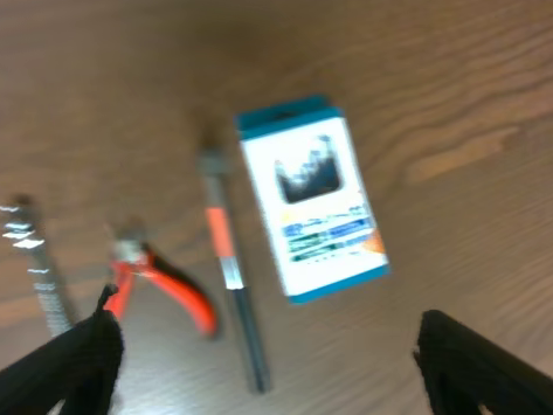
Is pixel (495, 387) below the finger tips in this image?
Yes.
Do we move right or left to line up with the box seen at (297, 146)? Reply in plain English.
To line up with the box, the gripper must shift right.
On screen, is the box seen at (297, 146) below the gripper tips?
No.
